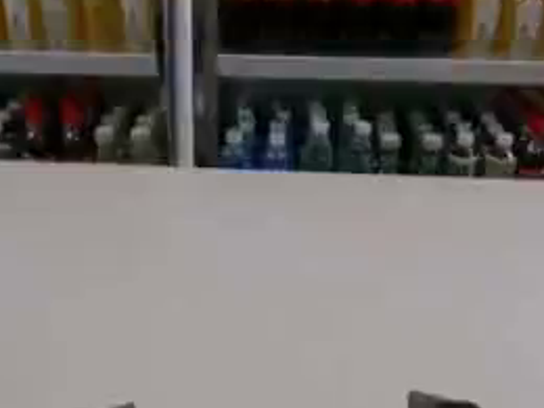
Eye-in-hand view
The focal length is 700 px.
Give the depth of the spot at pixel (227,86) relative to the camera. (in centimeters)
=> 149
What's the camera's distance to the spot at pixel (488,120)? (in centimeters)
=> 143
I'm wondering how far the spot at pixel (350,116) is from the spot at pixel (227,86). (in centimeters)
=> 27
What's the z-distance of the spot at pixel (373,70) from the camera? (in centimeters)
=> 127
